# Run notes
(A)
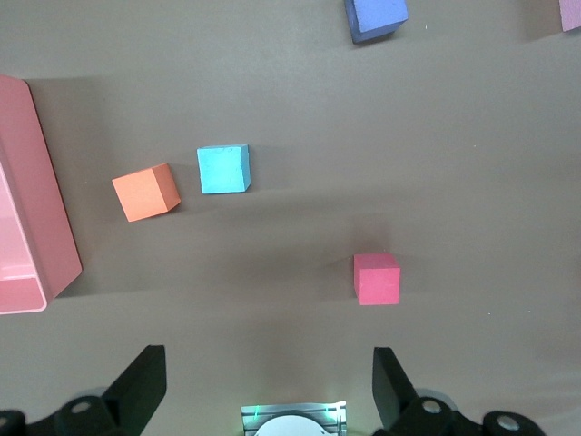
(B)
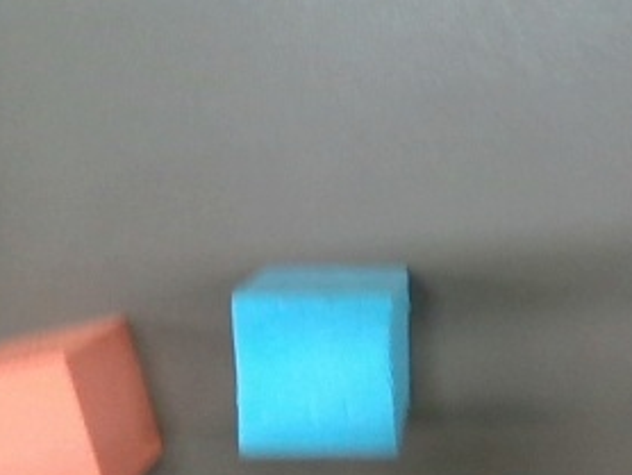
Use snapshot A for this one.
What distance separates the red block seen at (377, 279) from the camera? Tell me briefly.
The red block seen at (377, 279) sits about 51.6 cm away.
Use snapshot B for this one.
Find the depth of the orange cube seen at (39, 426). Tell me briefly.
I'd estimate 34.3 cm.
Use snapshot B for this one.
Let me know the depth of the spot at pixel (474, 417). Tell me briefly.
About 37.7 cm from the camera.
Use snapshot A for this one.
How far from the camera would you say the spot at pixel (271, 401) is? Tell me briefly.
It's 65.1 cm away.
